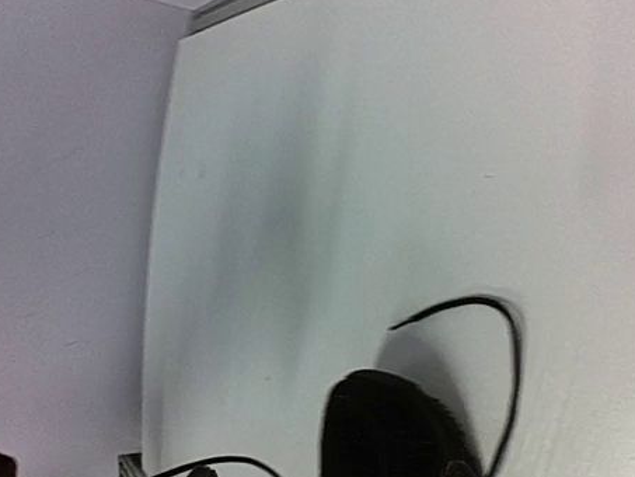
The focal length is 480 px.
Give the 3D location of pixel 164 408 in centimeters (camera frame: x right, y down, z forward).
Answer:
(-22.8, 25.2, 66.4)

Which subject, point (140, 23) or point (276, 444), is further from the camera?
point (140, 23)

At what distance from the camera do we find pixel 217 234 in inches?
21.32

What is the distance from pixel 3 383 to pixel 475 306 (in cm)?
67.2

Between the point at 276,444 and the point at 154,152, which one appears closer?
the point at 276,444

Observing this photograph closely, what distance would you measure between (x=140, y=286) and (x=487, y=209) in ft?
1.922

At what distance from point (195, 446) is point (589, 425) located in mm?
503

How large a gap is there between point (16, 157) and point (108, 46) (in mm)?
207

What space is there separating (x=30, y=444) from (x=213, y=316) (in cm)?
42.3

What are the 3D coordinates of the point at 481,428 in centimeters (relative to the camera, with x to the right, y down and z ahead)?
(10.0, 11.6, 26.8)

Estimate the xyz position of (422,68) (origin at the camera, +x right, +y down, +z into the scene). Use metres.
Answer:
(0.073, -0.120, 0.320)

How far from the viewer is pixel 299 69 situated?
43.5 centimetres

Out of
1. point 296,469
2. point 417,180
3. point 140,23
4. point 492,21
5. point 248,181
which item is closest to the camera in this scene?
point 492,21

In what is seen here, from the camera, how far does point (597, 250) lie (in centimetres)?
22.2

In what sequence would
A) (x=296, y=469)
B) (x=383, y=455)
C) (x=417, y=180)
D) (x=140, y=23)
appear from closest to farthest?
(x=383, y=455), (x=417, y=180), (x=296, y=469), (x=140, y=23)

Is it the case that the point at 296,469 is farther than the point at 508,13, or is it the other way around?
the point at 296,469

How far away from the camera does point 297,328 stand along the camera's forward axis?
1.370ft

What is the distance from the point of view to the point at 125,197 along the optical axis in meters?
0.680

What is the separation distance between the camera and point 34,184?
23.39 inches

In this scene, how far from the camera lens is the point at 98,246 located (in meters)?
0.667

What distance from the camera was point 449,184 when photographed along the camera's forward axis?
0.300 metres

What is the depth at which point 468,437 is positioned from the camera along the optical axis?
0.275 metres

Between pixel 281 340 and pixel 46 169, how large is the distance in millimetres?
428
